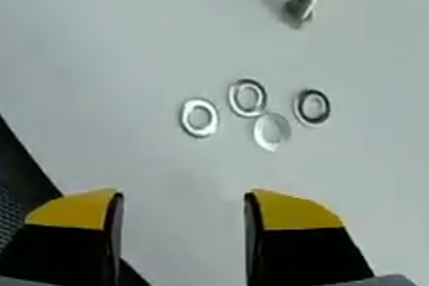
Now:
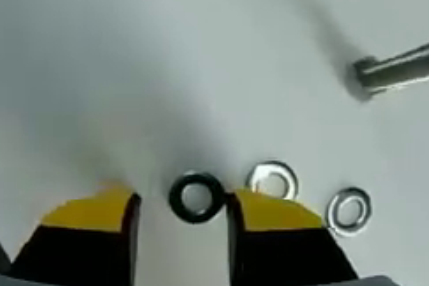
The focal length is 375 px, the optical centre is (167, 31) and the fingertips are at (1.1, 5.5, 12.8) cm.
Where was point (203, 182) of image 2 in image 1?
[199, 104]
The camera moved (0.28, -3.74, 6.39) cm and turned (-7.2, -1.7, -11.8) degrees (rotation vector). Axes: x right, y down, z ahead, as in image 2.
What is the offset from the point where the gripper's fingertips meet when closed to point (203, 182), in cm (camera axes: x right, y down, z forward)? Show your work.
Match in image 1: (199, 104)
Lens distortion: noticeable, but triangulation still works here
Corrected for the turn = (199, 104) rotated by (7.2, 1.7, 11.8) degrees = (199, 62)
Disparity in y = 62 - 182 = -120 px
Pixels from centre = 62 - 31 = 31 px
Depth = (focal length * move down - pixels from centre * move ahead) / disparity = (375 * (-3.74) - 31 * 6.39) / (-120) = (-1402.5 - 198.09) / (-120) = -1600.59 / (-120) = 13.3 cm
Right of the camera ≈ 1.3 cm
Down from the camera ≈ 5.7 cm
From the fingertips = (right, down, depth) - fingertips = (1.3, 5.7, 13.3) - (1.1, 5.5, 12.8) = (0.2, 0.2, 0.5) cm
Between the fingers? maybe
